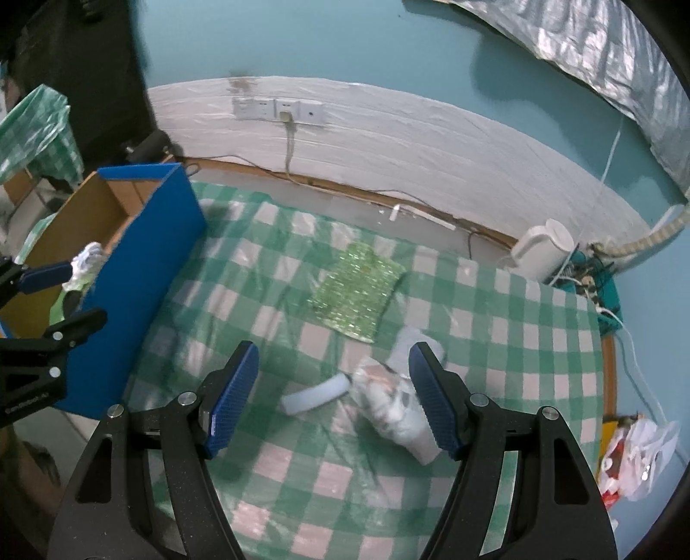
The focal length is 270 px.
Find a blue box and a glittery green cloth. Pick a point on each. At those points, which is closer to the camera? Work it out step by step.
Blue box: pixel (145, 214), depth ≈ 22.4 cm
Glittery green cloth: pixel (350, 300), depth ≈ 29.3 cm
Compare the depths: 22.4 < 29.3
Closer: blue box
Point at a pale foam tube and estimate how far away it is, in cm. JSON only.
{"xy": [296, 403], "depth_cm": 23.7}
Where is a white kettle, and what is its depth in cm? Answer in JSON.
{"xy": [542, 250], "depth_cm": 58.6}
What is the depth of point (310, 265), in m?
0.317
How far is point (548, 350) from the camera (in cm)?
27.2
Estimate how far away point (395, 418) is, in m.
0.208
